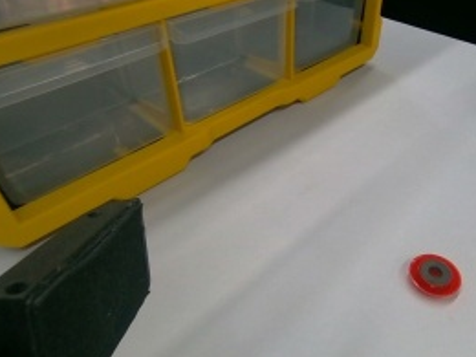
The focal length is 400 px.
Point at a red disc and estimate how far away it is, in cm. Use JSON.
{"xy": [434, 275], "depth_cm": 22.8}
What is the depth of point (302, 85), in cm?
37.0
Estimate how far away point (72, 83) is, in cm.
21.0
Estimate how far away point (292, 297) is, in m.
0.221
